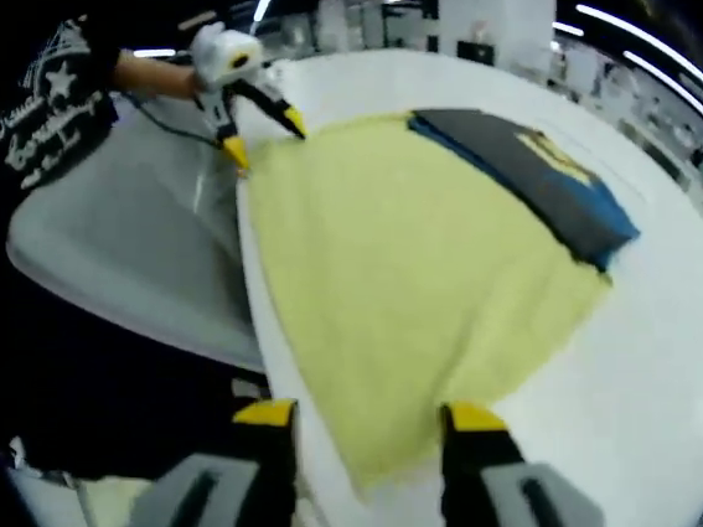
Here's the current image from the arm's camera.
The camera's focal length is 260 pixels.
What is the direct line distance between point 269,207 and point 270,345, in inches? 5.3 inches
Could you estimate how far point 315,362 is from the camera, in inches? 5.4 inches
If I'm looking through this camera, how far away is point 471,222, in inches? 7.6 inches
Which has the larger depth value, point 270,345 or point 144,306? point 270,345
Depth comparison between point 356,377 and point 269,207: which is farther? point 269,207
Point 380,429 is how far from the camera, in inches? 4.3 inches
If I drew a straight line from point 356,377 to point 144,306, how long would it be, in inches? 4.5 inches
